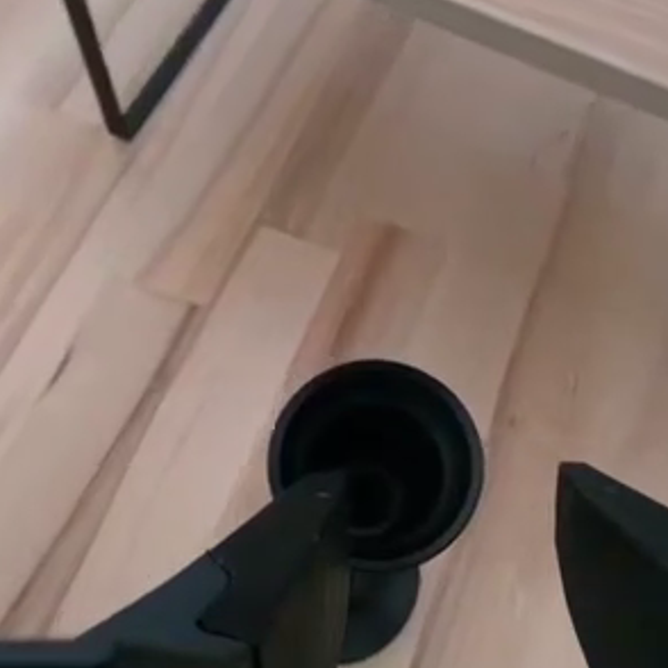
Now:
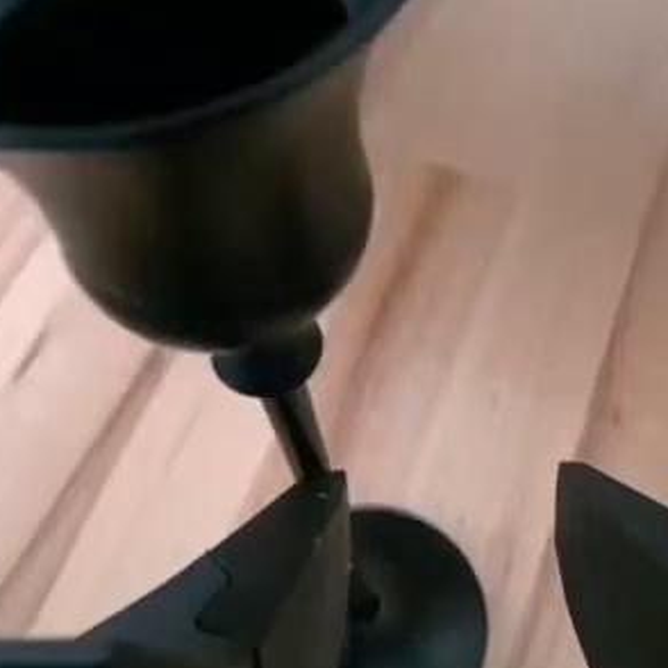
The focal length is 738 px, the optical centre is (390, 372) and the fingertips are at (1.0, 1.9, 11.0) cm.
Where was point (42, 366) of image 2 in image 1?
[72, 373]
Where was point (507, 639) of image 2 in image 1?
[431, 586]
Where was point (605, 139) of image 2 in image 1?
[513, 207]
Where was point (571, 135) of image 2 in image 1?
[488, 201]
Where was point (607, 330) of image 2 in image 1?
[507, 358]
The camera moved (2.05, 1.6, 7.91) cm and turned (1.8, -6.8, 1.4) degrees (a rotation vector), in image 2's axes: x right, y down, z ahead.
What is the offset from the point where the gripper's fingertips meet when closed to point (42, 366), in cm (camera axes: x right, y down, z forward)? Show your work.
Match in image 1: (72, 373)
Lens distortion: small
Corrected for the turn = (72, 373) rotated by (-1.8, 6.8, -1.4) degrees = (171, 402)
Shift in x = 171 - 42 = 129 px
Pixels from centre = 171 - 390 = -219 px
Depth = (focal length · move right - pixels from centre · move ahead) / shift = (738 · 2.05 - (-219) · 7.91) / 129 = (1512.9 - (-1732.29)) / 129 = 3245.19 / 129 = 25.2 cm
Right of the camera = (x - centre x) · depth / focal length = (42 - 390) · 25.2 / 738 = -11.9 cm
Down from the camera = (y - centre y) · depth / focal length = (366 - 372) · 25.2 / 738 = -0.2 cm
From the fingertips = (right, down, depth) - fingertips = (-11.9, -0.2, 25.2) - (1.0, 1.9, 11.0) = (-12.9, -2.1, 14.2) cm
Between the fingers? no
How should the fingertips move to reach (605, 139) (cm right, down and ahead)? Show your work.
Match in image 1: (513, 207)
Lens distortion: small
Corrected for the turn = (513, 207) rotated by (-1.8, 6.8, -1.4) degrees = (600, 223)
Shift in y = 223 - 139 = 84 px
Pixels from centre = 223 - 372 = -149 px
Depth = (focal length · move down - pixels from centre · move ahead) / shift = (738 · 1.6 - (-149) · 7.91) / 84 = (1180.8 - (-1178.59)) / 84 = 2359.39 / 84 = 28.1 cm
Right of the camera = (x - centre x) · depth / focal length = (605 - 390) · 28.1 / 738 = 8.2 cm
Down from the camera = (y - centre y) · depth / focal length = (139 - 372) · 28.1 / 738 = -8.9 cm
From the fingertips = (right, down, depth) - fingertips = (8.2, -8.9, 28.1) - (1.0, 1.9, 11.0) = (7.2, -10.8, 17.1) cm
Between the fingers? no
